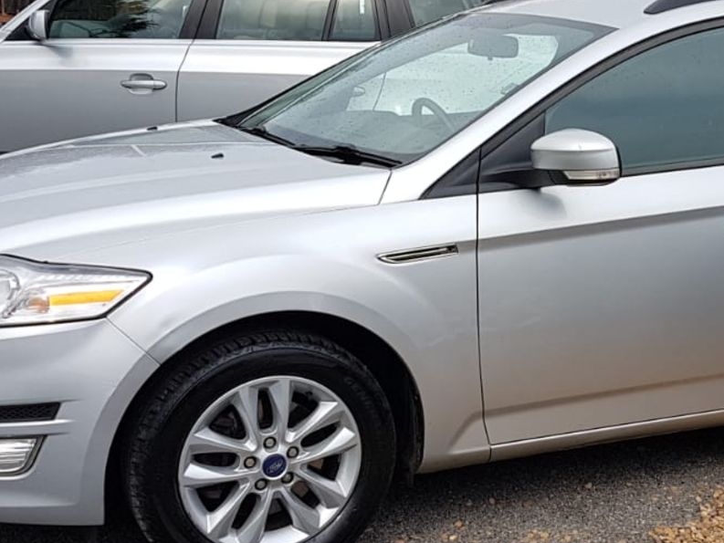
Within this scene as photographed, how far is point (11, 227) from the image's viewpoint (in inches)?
149

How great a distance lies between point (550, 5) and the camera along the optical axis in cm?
470

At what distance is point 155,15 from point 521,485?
405 centimetres

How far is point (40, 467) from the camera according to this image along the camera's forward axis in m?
3.58

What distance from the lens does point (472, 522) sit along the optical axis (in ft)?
13.6

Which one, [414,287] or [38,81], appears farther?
[38,81]

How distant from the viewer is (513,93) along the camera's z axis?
3984mm

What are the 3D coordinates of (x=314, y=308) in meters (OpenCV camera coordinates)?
(-0.12, 0.10, 3.64)

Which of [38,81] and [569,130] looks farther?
[38,81]

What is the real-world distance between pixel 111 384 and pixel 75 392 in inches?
3.6

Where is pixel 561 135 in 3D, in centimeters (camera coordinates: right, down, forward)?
(57, -39, 369)

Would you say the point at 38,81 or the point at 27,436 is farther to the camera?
the point at 38,81

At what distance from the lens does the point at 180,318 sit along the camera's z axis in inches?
140

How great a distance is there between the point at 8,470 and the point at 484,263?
54.9 inches

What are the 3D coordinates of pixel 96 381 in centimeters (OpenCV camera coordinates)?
(-68, 28, 352)

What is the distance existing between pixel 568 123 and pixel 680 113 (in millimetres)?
417

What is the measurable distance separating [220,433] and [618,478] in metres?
1.49

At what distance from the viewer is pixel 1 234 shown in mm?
3758

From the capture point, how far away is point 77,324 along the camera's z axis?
3533 millimetres

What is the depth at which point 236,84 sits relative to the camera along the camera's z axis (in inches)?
281

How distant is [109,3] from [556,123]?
421 centimetres
